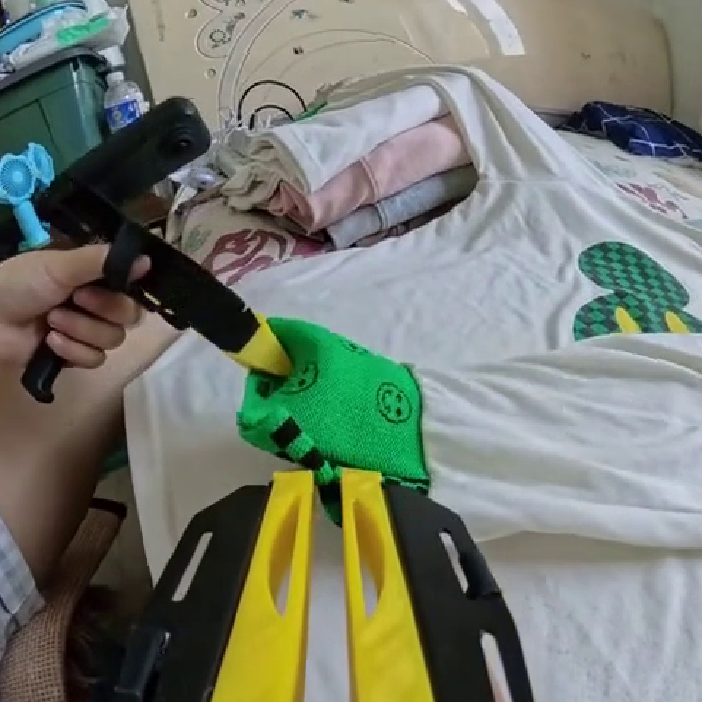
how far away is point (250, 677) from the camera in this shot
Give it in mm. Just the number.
51
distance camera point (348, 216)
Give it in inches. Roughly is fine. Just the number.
27
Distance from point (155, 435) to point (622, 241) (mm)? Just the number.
732
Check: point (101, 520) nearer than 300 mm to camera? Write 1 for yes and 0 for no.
0
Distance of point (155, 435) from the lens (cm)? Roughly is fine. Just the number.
36
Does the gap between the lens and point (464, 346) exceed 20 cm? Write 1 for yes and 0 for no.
1
